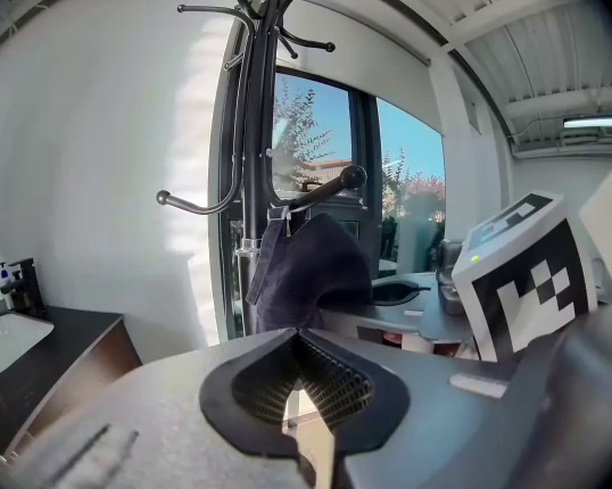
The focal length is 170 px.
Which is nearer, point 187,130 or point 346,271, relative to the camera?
point 346,271

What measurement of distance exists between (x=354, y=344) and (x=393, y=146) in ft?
4.050

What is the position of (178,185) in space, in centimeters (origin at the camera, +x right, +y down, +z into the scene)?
(-32.4, -15.3, 36.0)

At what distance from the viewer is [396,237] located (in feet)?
3.844

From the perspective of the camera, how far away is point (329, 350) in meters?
0.077

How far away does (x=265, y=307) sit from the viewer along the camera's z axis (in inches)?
5.40

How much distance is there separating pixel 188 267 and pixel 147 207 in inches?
7.67

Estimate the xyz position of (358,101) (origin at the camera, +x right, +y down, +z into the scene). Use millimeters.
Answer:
(324, -840, 831)

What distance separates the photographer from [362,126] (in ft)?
2.795

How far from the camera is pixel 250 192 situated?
197mm

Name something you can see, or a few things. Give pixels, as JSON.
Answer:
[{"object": "black ball-tipped hook", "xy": [327, 182]}]

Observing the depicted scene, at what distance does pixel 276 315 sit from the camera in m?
0.136

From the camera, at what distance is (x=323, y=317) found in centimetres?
13.6

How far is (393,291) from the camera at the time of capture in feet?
0.491

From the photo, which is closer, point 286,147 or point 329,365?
point 329,365

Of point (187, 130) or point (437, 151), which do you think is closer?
point (187, 130)

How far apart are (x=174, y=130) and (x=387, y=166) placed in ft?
3.576

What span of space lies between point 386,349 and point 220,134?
54.3 cm
